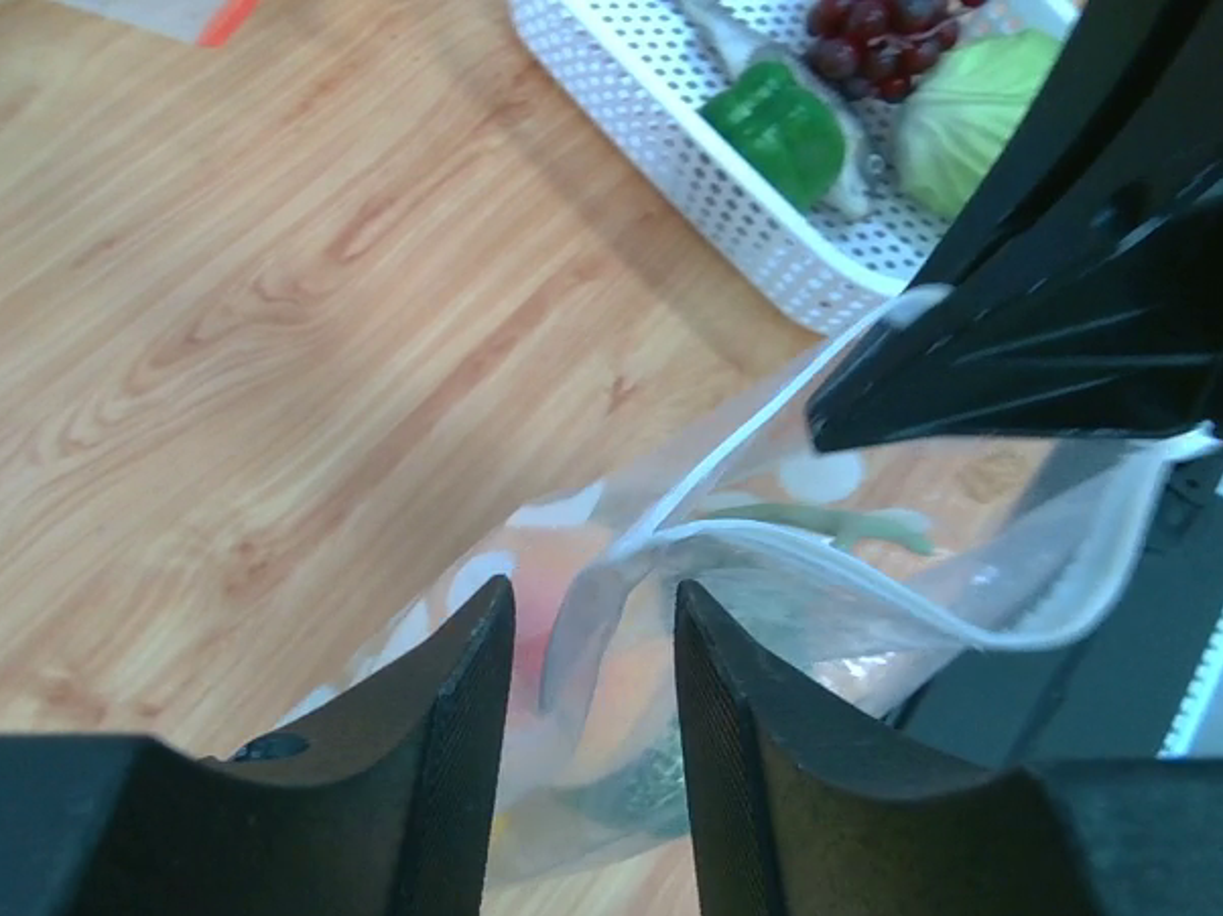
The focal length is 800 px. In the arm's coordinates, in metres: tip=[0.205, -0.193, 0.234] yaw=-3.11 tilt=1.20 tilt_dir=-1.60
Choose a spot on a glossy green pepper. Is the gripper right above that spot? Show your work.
Glossy green pepper: at (768, 116)
Where the gripper would land: (529, 698)
Gap right in the image ~ 0.096 m
Gap up in the image ~ 0.251 m
Image right, in the arm's axes = (cos(yaw), sin(yaw)) = (cos(-3.11), sin(-3.11)) = (-1.000, -0.032)
Image up, in the arm's axes = (-sin(yaw), cos(yaw)) = (0.032, -1.000)
Move = gap right * image right + gap up * image up = 0.096 * (-1.000, -0.032) + 0.251 * (0.032, -1.000) = (-0.088, -0.254) m
Goal = tip + move = (0.205, -0.193) + (-0.088, -0.254) = (0.117, -0.447) m
Distance to move = sqrt((-0.088)**2 + (-0.254)**2) = 0.269 m
Lined up (within 0.02 m)? 0.269 >= 0.02, so no
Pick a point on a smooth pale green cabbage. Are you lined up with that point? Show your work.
Smooth pale green cabbage: at (966, 110)
Where the gripper would land: (529, 698)
Gap right in the image ~ 0.211 m
Gap up in the image ~ 0.290 m
Image right, in the arm's axes = (cos(yaw), sin(yaw)) = (cos(-3.11), sin(-3.11)) = (-1.000, -0.032)
Image up, in the arm's axes = (-sin(yaw), cos(yaw)) = (0.032, -1.000)
Move = gap right * image right + gap up * image up = 0.211 * (-1.000, -0.032) + 0.290 * (0.032, -1.000) = (-0.202, -0.297) m
Goal = tip + move = (0.205, -0.193) + (-0.202, -0.297) = (0.003, -0.490) m
Distance to move = sqrt((-0.202)**2 + (-0.297)**2) = 0.359 m
Lined up (within 0.02 m)? 0.359 >= 0.02, so no
